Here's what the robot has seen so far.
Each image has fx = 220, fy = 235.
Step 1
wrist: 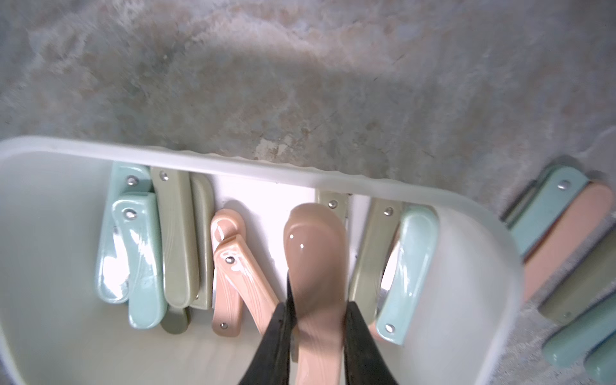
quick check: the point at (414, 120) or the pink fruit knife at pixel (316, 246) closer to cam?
pink fruit knife at pixel (316, 246)

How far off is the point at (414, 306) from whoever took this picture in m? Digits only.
0.144

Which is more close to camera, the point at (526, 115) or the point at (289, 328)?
point at (289, 328)

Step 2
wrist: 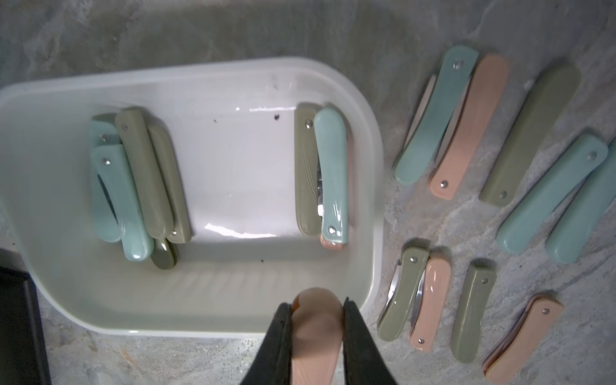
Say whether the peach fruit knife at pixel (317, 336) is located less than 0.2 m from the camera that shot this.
Yes.

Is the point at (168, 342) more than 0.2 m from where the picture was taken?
Yes.

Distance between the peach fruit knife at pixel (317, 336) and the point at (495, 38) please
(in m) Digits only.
0.210

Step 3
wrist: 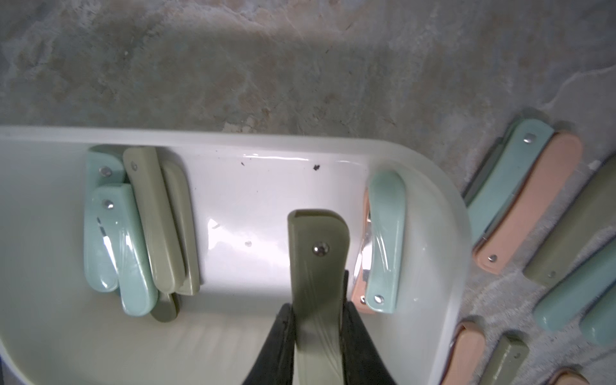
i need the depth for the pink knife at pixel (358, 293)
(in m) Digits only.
0.167

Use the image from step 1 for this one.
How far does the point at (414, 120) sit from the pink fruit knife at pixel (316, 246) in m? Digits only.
0.104

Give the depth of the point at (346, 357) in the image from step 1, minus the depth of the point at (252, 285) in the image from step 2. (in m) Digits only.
-0.104

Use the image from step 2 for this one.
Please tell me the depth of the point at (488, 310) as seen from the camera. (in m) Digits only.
0.220

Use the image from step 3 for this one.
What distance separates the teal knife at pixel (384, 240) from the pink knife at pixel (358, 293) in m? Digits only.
0.051

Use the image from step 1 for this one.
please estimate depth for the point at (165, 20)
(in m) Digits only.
0.121

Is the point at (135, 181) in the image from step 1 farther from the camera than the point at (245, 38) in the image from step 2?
No.

